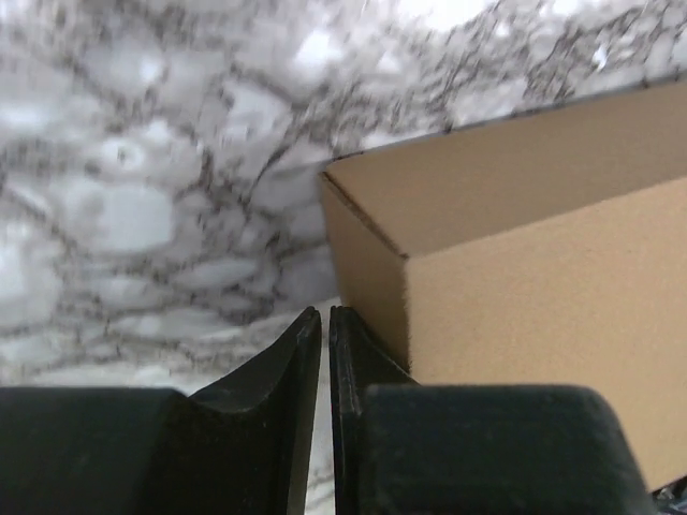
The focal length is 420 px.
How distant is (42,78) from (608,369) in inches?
6.82

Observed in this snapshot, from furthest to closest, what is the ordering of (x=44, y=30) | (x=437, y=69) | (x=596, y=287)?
(x=437, y=69) > (x=596, y=287) > (x=44, y=30)

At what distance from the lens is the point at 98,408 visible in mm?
32

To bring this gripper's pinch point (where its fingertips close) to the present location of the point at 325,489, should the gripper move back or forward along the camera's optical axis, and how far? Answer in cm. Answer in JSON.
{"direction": "forward", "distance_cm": 7.4}

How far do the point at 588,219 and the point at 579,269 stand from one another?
0.014 metres

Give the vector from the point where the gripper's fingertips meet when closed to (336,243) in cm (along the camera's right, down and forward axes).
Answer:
(0.4, -2.5, -1.1)

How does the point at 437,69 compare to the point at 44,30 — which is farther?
the point at 437,69

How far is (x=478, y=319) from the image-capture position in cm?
10.4

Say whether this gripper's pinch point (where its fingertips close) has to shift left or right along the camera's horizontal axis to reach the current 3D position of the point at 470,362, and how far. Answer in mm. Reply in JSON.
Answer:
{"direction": "right", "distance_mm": 39}

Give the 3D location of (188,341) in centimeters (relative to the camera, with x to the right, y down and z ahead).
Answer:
(-5.5, 2.7, 14.5)

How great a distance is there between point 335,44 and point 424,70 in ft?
0.101

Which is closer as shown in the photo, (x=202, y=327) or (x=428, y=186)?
(x=428, y=186)

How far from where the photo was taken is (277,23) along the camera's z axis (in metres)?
0.109

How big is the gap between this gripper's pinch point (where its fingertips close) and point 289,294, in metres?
0.016

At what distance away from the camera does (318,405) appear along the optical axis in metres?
0.187

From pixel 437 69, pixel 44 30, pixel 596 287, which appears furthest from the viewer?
pixel 437 69

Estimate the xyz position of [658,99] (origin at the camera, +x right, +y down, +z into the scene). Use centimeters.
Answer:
(11.8, -6.2, 15.8)

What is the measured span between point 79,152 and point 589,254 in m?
0.132

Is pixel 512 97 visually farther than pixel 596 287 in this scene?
Yes

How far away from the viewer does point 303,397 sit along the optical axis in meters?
0.109

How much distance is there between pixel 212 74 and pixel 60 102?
1.42 inches

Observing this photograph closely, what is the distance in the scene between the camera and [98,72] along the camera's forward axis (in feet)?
0.326

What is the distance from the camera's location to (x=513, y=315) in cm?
10.7

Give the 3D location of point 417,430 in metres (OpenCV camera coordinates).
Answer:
(0.005, 0.013, 0.031)

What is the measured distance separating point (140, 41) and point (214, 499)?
0.101 metres

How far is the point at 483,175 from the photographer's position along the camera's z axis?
0.389ft

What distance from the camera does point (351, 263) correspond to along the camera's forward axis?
129mm
